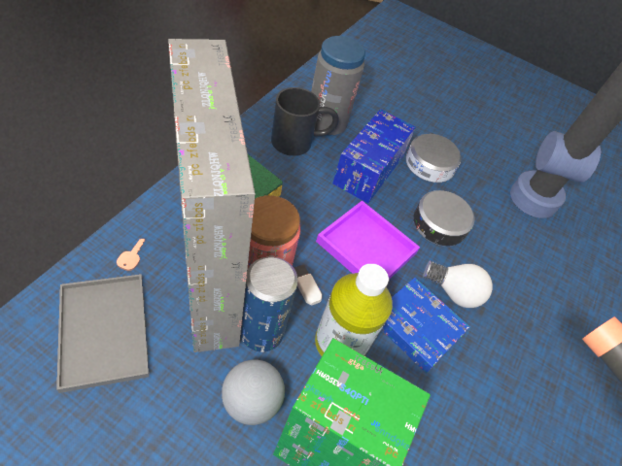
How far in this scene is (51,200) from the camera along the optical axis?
140.0 centimetres

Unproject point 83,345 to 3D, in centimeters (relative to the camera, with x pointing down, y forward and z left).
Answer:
(12.7, 56.3, 25.8)

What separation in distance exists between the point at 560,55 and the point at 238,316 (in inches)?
35.69

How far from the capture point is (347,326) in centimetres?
52.0

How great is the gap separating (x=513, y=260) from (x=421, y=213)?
158 millimetres

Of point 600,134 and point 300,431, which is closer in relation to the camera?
point 300,431

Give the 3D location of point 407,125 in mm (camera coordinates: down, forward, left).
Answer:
(-169, 782, -152)

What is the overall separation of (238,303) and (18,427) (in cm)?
25.7

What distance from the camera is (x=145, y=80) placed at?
1.761m

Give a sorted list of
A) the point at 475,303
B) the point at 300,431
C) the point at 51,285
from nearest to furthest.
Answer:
the point at 300,431 < the point at 51,285 < the point at 475,303

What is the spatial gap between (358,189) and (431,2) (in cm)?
60.6

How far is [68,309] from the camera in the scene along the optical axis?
0.585 metres

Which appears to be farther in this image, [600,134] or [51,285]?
[600,134]

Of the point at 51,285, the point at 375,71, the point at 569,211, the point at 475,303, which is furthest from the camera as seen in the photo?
the point at 375,71

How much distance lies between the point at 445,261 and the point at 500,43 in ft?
2.047

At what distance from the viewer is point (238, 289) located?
0.483m

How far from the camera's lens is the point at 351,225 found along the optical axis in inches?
28.64

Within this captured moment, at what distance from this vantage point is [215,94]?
0.428 metres

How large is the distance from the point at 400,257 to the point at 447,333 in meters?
0.131

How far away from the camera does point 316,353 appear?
1.983 ft

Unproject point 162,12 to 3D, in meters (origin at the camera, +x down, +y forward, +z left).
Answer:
(-0.898, 2.022, 0.602)

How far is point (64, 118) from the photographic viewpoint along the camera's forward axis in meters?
1.591

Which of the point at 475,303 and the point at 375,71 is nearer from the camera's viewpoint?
the point at 475,303
